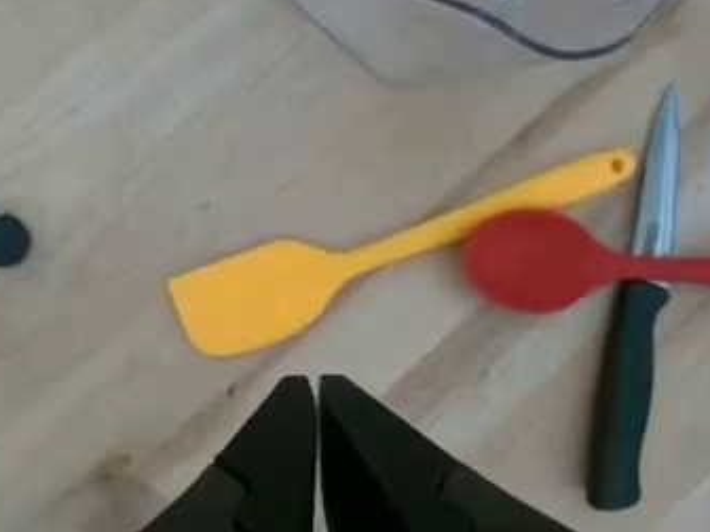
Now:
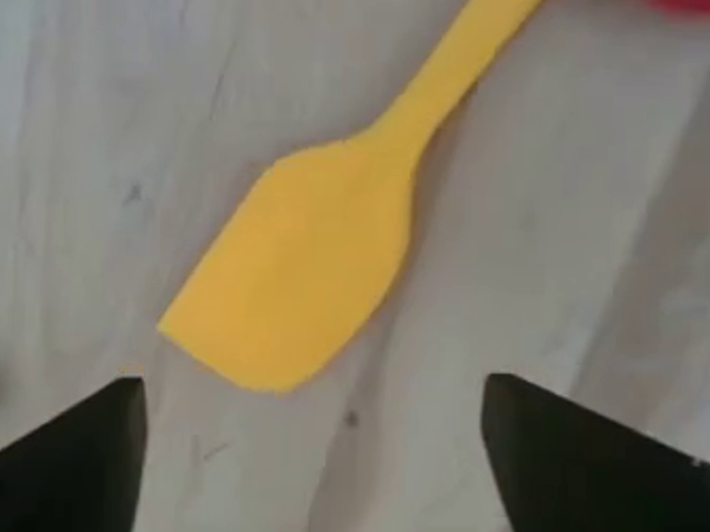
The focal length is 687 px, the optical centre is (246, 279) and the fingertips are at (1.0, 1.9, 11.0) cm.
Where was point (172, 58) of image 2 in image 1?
[270, 161]
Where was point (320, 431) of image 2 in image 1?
[209, 390]
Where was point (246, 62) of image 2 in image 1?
[303, 187]
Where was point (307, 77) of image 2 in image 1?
[326, 213]
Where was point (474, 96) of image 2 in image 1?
[381, 270]
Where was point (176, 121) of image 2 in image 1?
[252, 189]
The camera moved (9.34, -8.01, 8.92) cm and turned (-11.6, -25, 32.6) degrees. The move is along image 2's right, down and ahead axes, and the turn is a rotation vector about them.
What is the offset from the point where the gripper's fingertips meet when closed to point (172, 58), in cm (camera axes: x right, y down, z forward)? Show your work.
Same point in image 1: (270, 161)
Lens distortion: small
With the camera's turn undone = (270, 161) rotated by (11.6, 25, -32.6) degrees = (463, -88)
Shift in x = 463 - 172 = 291 px
Pixels from centre = 463 - 246 = 217 px
Depth = (focal length * move right - pixels from centre * move ahead) / shift = (687 * 9.34 - 217 * 8.92) / 291 = (6416.58 - 1935.64) / 291 = 4480.94 / 291 = 15.4 cm
Right of the camera = (x - centre x) * depth / focal length = (172 - 246) * 15.4 / 687 = -1.7 cm
Down from the camera = (y - centre y) * depth / focal length = (58 - 279) * 15.4 / 687 = -5.0 cm
Offset = (right, down, depth) - fingertips = (-1.7, -5.0, 15.4) - (1.0, 1.9, 11.0) = (-2.7, -6.9, 4.4) cm
Would the fingertips close on that exact spot? no
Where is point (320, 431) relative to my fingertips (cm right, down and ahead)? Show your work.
Same point in image 1: (209, 390)
Lens distortion: small
With the camera's turn undone = (209, 390) rotated by (11.6, 25, -32.6) degrees = (537, 172)
Shift in y = 172 - 431 = -259 px
Pixels from centre = 172 - 279 = -107 px
Depth = (focal length * move down - pixels from centre * move ahead) / shift = (687 * (-8.01) - (-107) * 8.92) / (-259) = (-5502.87 - (-954.44)) / (-259) = -4548.43 / (-259) = 17.6 cm
Right of the camera = (x - centre x) * depth / focal length = (320 - 246) * 17.6 / 687 = 1.9 cm
Down from the camera = (y - centre y) * depth / focal length = (431 - 279) * 17.6 / 687 = 3.9 cm
Offset = (right, down, depth) - fingertips = (1.9, 3.9, 17.6) - (1.0, 1.9, 11.0) = (0.9, 2.0, 6.6) cm
Would the fingertips close on that exact spot? no
